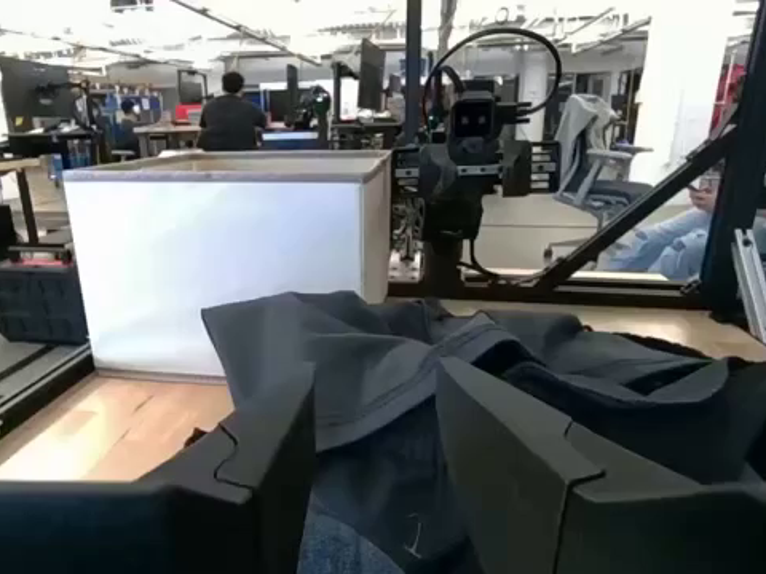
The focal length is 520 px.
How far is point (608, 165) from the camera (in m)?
3.261
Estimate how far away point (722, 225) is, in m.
0.646
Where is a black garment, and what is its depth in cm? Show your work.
Pixel: (230, 117)
Endpoints: (200, 122), (265, 122)
Apparent size = 265 − 200 = 65 px
Physical size ≈ 44.0 cm
Depth = focal length × physical size / apparent size = 520 × 44.0 / 65 = 352.0 cm
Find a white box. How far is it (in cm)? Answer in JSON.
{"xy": [209, 230], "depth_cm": 47.9}
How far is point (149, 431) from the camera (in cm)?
44.8
